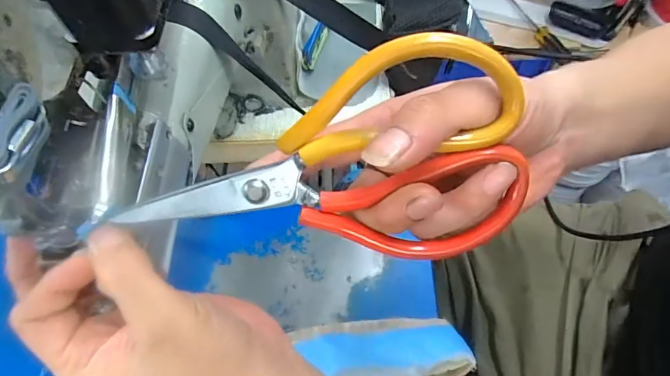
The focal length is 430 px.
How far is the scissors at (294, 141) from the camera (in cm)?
19.6
